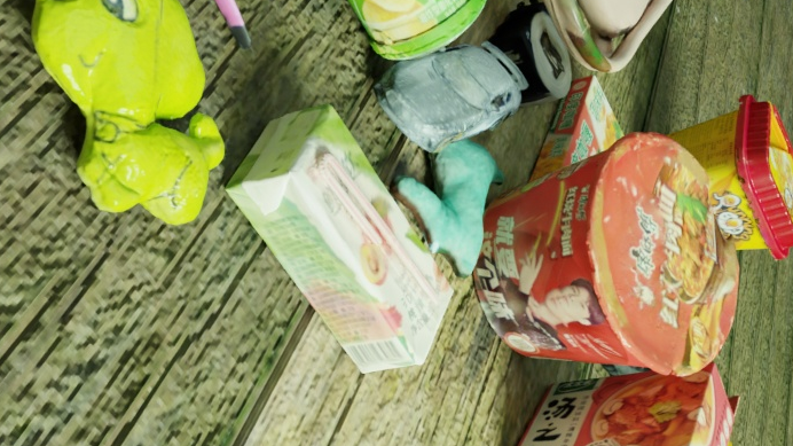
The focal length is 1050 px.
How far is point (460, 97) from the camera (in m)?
0.590
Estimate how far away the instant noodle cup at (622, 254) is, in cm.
62.6
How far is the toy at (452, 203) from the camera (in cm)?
60.1
